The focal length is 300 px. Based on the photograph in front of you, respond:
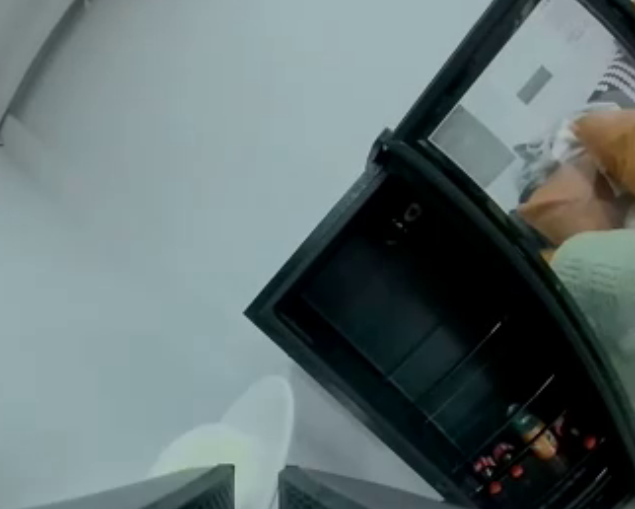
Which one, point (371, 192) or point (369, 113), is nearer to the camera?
point (371, 192)

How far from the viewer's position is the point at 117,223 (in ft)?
3.475

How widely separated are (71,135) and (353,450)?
1.801 meters

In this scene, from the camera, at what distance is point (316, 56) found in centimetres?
105.3

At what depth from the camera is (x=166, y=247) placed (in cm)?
103.6

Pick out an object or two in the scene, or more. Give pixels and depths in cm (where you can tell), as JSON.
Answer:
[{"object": "plate", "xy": [251, 423]}, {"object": "fridge", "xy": [454, 346], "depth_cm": 75.7}]

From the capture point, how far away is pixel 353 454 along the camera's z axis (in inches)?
34.83

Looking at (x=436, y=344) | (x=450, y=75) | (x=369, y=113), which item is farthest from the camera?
(x=369, y=113)

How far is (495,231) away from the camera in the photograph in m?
0.443

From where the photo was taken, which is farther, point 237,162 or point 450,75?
point 237,162

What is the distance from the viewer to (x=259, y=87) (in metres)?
1.058

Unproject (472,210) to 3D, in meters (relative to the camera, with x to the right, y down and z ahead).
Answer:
(0.230, -0.072, 0.447)

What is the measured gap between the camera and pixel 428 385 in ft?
2.493

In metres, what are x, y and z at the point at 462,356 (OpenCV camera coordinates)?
(0.396, 0.252, 0.753)

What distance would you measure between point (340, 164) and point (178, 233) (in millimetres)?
615

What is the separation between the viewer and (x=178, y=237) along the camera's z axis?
103.5cm

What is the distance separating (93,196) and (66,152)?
0.321 metres

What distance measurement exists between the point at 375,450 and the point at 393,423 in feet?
1.802
